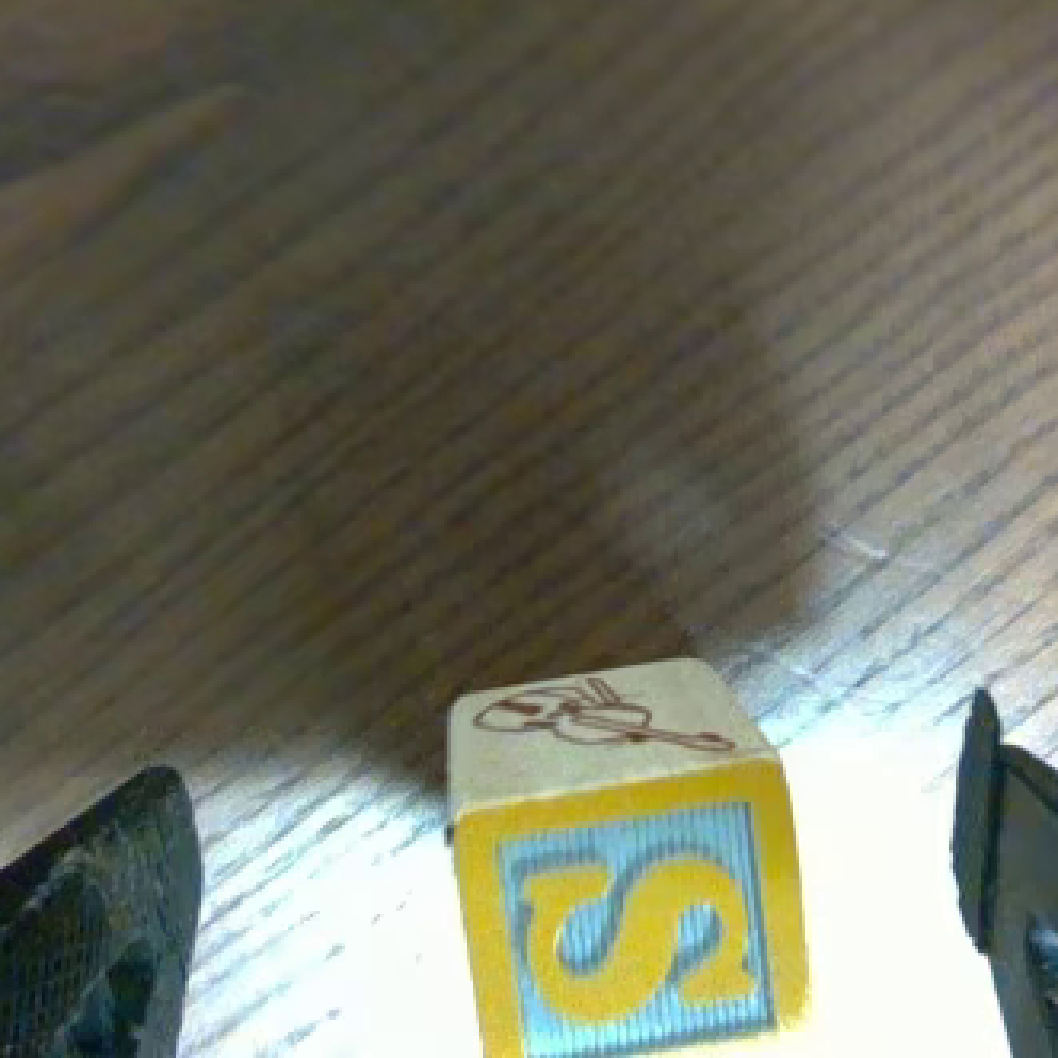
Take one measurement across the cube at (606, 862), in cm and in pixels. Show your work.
Actual size ≈ 2.8 cm
Opposite edges: (462, 880), (795, 839)
Apparent size = √((795 − 462)² + (880 − 839)²) = 336 px
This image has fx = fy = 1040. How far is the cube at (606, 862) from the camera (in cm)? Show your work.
Depth = focal length × actual size ÷ apparent size = 1040 × 2.8 ÷ 336 = 8.7 cm
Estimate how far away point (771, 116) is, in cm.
11.6
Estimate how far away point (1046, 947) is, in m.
0.085
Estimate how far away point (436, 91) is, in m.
0.112
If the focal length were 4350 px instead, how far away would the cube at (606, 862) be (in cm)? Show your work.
Depth = focal length × actual size ÷ apparent size = 4350 × 2.8 ÷ 336 = 36.2 cm
